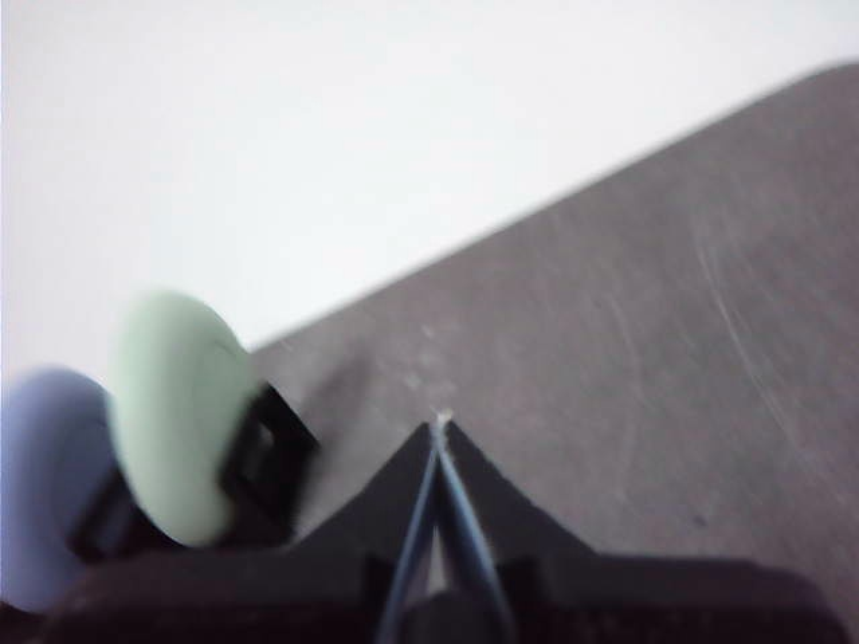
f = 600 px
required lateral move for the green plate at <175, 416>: left
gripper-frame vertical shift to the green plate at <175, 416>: 137mm down
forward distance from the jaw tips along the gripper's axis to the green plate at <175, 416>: 245mm
